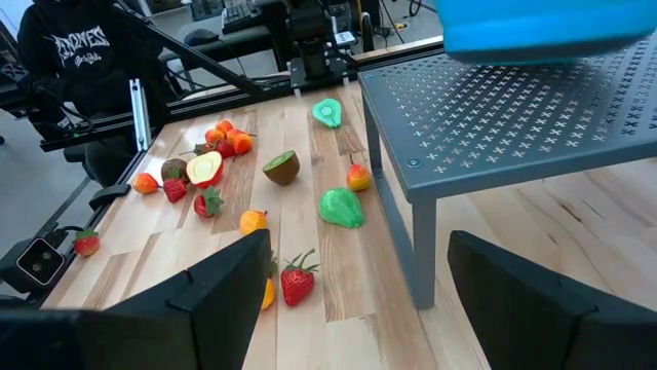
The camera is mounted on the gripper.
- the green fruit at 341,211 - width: 1.9in
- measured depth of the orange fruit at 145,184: 20.0in
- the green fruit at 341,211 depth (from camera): 15.0in
